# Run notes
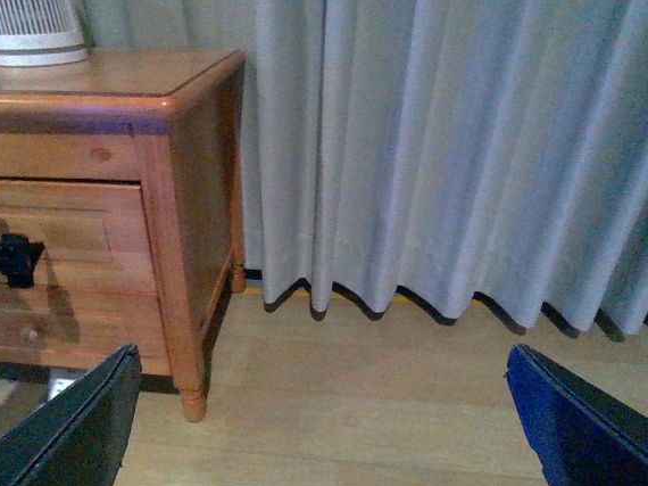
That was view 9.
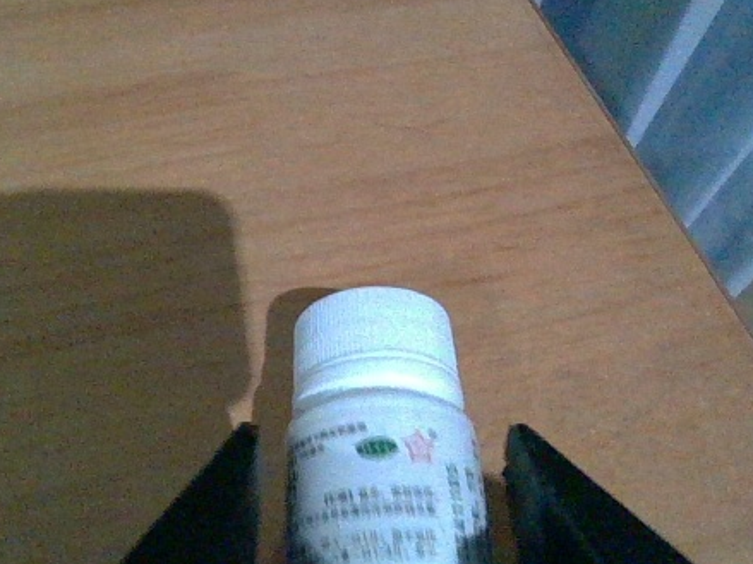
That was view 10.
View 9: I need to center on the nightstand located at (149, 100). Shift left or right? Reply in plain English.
Aligning the TCP with the nightstand located at (149, 100) requires a shift to the left.
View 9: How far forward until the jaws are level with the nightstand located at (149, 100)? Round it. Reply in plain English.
The along-axis distance from the fingertips to the nightstand located at (149, 100) works out to 37 cm.
